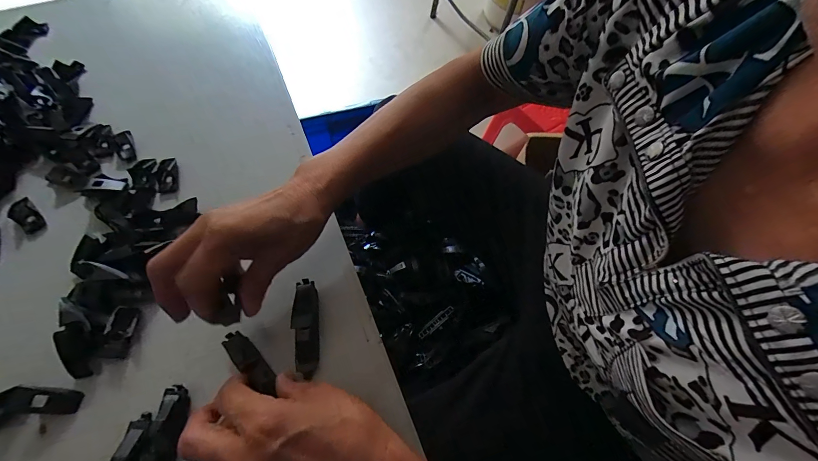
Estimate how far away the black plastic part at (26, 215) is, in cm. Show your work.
Endpoints: (14, 202), (37, 232)
True span ≈ 3.7 cm
Span in the image = √((37 - 14)² + (232 - 202)²) = 38 px
Focal length ≈ 350 px
Distance from the camera = focal length · true span / span in the image = 350 · 3.7 / 38 = 34.1 cm
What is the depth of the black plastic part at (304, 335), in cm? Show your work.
Endpoints: (304, 278), (306, 380)
True span ≈ 8.8 cm
Span in the image = √((306 - 304)² + (380 - 278)²) = 102 px
Distance from the camera = focal length · true span / span in the image = 350 · 8.8 / 102 = 30.2 cm
